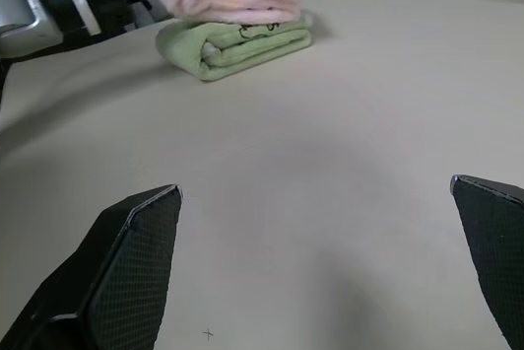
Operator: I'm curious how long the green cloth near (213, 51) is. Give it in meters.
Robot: The estimate for the length of the green cloth near (213, 51) is 0.166 m.
